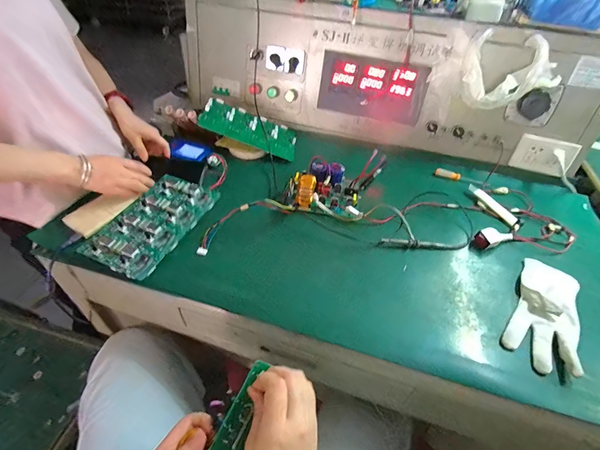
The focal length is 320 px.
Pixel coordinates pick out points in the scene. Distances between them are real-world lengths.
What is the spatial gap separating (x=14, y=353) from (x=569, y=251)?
122.6 cm

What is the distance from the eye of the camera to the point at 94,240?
0.548 meters

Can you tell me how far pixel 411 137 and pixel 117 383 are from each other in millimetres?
806

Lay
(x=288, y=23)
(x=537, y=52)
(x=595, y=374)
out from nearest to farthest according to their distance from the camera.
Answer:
(x=595, y=374)
(x=537, y=52)
(x=288, y=23)

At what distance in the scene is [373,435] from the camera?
59.7cm

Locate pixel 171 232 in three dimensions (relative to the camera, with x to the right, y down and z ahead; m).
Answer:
(-0.233, 0.013, 0.576)

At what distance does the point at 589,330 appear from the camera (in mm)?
496

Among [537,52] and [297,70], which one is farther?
[297,70]

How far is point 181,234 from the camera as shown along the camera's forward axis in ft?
1.894

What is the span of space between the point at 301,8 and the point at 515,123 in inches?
21.57

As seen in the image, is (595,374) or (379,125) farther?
(379,125)

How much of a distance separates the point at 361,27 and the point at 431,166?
36.0 cm

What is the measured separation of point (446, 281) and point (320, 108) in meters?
0.531

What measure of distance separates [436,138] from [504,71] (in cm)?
18.3

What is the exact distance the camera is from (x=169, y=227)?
1.901ft

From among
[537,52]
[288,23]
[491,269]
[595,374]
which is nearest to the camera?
[595,374]

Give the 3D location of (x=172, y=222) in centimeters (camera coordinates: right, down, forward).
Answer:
(-23.6, -0.4, 58.9)

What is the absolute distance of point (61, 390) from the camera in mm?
703

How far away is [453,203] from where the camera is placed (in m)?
0.682

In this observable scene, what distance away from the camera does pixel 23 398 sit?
0.694 meters

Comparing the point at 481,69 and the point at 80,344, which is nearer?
the point at 481,69

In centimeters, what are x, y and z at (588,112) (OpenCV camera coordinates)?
(60.5, -23.7, 66.7)

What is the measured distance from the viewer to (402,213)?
65.7 cm
